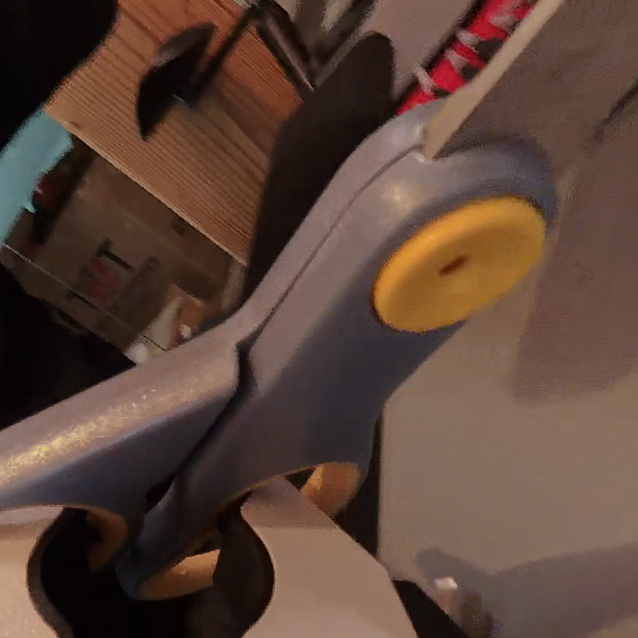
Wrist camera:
Input: farther from camera: the surface at x=536, y=316 or the surface at x=575, y=597?
Output: The surface at x=536, y=316
Input: How far does the surface at x=377, y=348 lie from the point of view of this shot? I need it in cm. Say it as you would aloud.
Output: Nine centimetres
Input: Estimate the camera's range to the surface at x=422, y=62. I need it in cm. Say it as you would aloud.
Output: Forty-three centimetres
Input: How far away does the surface at x=173, y=178 sit from the point where this was shot? I need it in cm. Say it as you would aloud.
Output: Eighty-nine centimetres
Input: Depth estimate for the surface at x=612, y=602, please. I need it in cm. Say it as you would aloud.
Output: Sixteen centimetres
